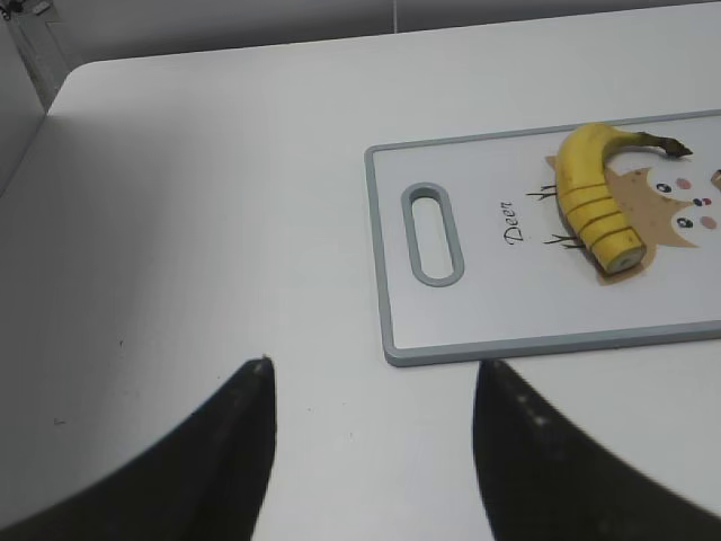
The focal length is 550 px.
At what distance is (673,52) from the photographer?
1.907ft

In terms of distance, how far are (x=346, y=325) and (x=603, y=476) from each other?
1.073 ft

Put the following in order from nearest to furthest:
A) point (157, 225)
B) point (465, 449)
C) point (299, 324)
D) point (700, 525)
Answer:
point (700, 525)
point (465, 449)
point (299, 324)
point (157, 225)

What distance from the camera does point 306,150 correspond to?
1.728 ft

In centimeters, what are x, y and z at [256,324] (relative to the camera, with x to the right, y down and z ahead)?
(-7.9, 5.2, 40.4)

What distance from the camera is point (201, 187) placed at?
0.50 meters

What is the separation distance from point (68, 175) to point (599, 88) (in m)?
0.52

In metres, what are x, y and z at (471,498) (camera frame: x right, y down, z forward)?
(0.061, 0.140, 0.318)

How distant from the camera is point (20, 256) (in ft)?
1.52

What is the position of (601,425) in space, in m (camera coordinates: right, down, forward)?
(0.145, 0.105, 0.341)

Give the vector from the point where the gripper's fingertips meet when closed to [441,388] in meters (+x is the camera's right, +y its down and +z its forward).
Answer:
(0.048, 0.056, 0.243)

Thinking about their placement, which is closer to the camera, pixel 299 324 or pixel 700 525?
pixel 700 525

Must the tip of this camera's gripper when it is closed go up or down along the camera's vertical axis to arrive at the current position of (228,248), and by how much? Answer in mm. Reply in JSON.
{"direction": "up", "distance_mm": 36}

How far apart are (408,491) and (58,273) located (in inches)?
12.75

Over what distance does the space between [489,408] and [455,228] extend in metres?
0.34

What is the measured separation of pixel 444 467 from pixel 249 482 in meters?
0.26

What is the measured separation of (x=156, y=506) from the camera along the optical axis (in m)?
0.07

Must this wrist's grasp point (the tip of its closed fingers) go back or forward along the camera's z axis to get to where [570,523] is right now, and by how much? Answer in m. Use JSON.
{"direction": "back", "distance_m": 0.051}

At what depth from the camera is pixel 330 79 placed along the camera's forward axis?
59.9cm

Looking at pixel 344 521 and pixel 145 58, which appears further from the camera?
pixel 145 58

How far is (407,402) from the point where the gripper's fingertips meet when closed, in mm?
247

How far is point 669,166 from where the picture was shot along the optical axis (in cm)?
47.0

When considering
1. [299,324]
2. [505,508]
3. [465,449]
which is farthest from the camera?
[299,324]

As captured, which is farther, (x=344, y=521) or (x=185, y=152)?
(x=185, y=152)

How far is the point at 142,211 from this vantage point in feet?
1.60

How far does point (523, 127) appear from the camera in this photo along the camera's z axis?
52.3 cm

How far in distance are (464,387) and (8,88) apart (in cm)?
50.8
